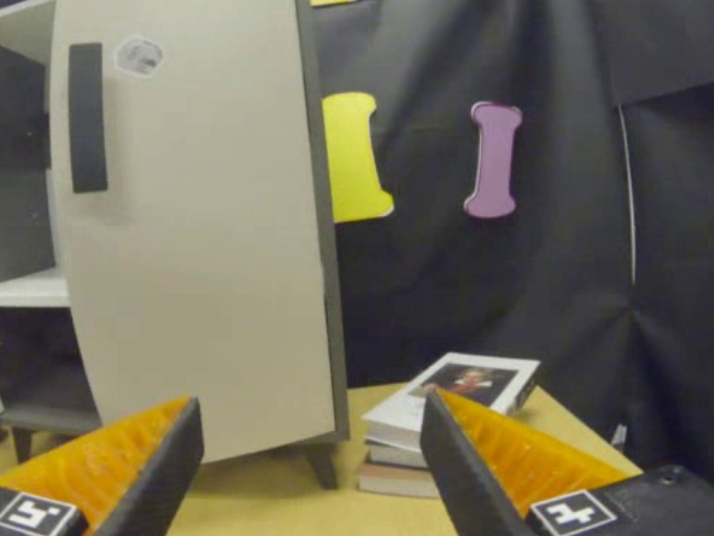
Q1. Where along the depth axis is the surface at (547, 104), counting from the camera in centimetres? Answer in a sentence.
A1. The distance from the camera to the surface at (547, 104) is 93.0 cm.

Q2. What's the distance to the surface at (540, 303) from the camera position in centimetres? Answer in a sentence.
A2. From the lens, the surface at (540, 303) is about 103.9 cm away.

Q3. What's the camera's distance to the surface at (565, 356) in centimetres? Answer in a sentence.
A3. The picture puts the surface at (565, 356) at a depth of 106.8 cm.

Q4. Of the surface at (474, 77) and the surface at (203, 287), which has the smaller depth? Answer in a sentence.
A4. Comparing the surface at (474, 77) with the surface at (203, 287), the nearer to the camera is the surface at (203, 287).

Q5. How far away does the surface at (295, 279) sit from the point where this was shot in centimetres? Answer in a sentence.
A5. The scene depth at the surface at (295, 279) is 46.3 cm.

